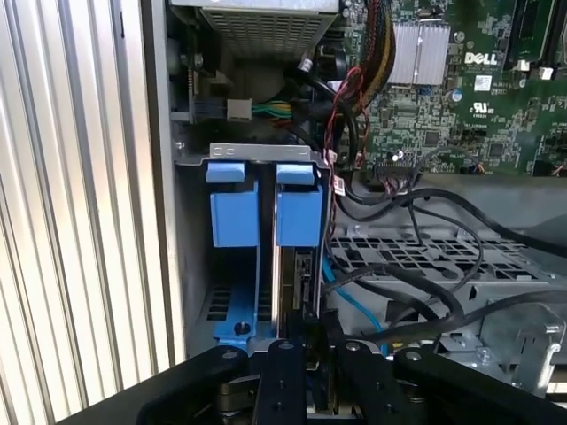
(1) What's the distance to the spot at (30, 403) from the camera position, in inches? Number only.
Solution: 14.4
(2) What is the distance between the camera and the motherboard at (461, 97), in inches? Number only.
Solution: 11.2
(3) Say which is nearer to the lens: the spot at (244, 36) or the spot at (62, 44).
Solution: spot at (244, 36)
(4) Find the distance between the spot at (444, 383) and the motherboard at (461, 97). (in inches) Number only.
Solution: 10.3
